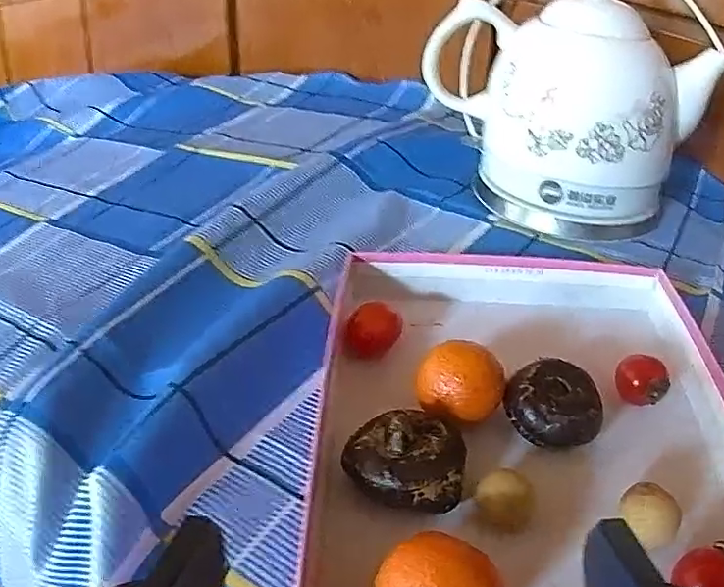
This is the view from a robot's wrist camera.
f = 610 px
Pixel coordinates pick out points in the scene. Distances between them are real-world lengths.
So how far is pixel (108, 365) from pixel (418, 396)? 16.2 cm
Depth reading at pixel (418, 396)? 25.9 cm
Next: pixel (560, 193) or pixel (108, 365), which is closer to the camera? Pixel (108, 365)
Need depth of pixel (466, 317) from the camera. 33.5 cm
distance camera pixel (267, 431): 27.0 cm
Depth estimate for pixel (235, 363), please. 28.0 cm
